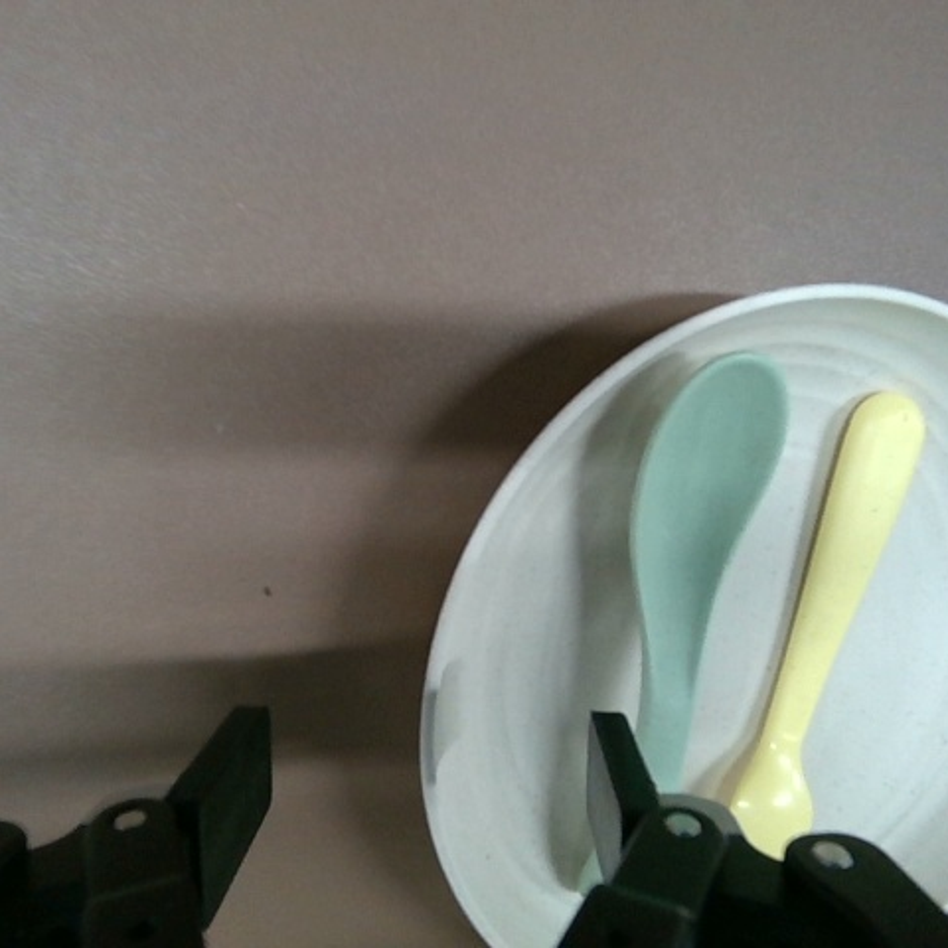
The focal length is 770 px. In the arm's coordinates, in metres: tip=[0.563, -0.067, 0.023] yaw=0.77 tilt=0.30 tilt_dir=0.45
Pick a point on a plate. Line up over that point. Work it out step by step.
Plate: at (947, 715)
Going straight down, the gripper lands at: (411, 732)
Offset right in the picture ≈ 0.173 m
Offset up in the picture ≈ -0.028 m (measured in the arm's xy plane; from this camera angle, the point appears above the landing spot)
Picture right, in the arm's axes = (cos(yaw), sin(yaw)) = (cos(0.77), sin(0.77)) = (0.718, 0.696)
Picture up, in the arm's axes = (-sin(yaw), cos(yaw)) = (-0.696, 0.718)
Move = offset right × picture right + offset up × picture up = 0.173 × (0.718, 0.696) + (-0.028) × (-0.696, 0.718) = (0.144, 0.100) m
New position = tip + move = (0.563, -0.067) + (0.144, 0.100) = (0.707, 0.033) m
Distance to move = √(0.144² + 0.100²) = 0.175 m
Lined up already (within 0.02 m)? 0.175 ≥ 0.02, so no
